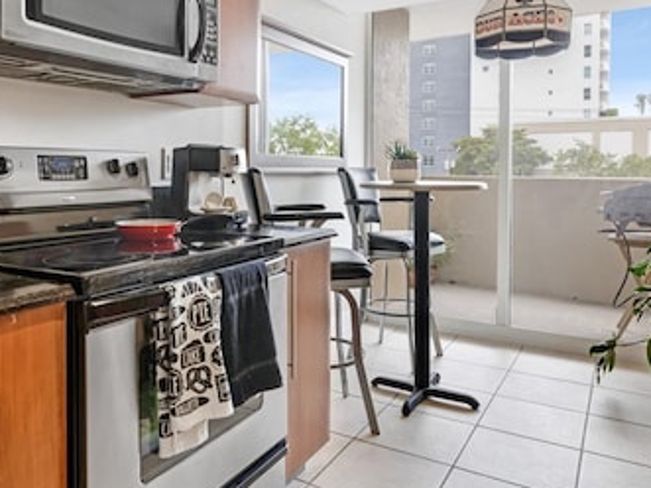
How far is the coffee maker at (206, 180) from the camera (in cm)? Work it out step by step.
Endpoints: (212, 145), (212, 217)
Actual span ≈ 26.0 cm
Span in the image = 217 − 145 = 72 px
Focal length ≈ 570 px
Distance = focal length × actual span ÷ span in the image = 570 × 26.0 ÷ 72 = 205.8 cm
